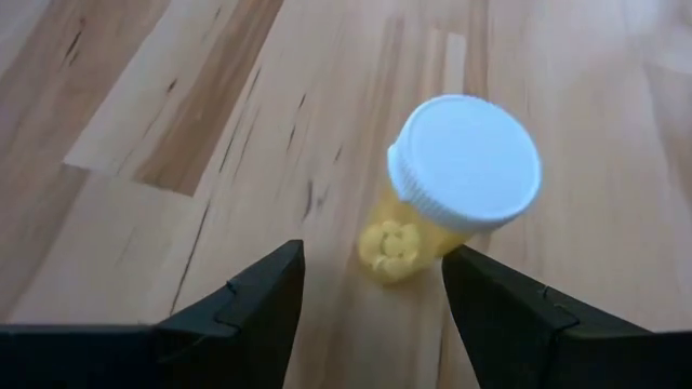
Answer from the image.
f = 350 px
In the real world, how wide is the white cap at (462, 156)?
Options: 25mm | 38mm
25mm
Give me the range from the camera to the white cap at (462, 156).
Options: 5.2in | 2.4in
2.4in
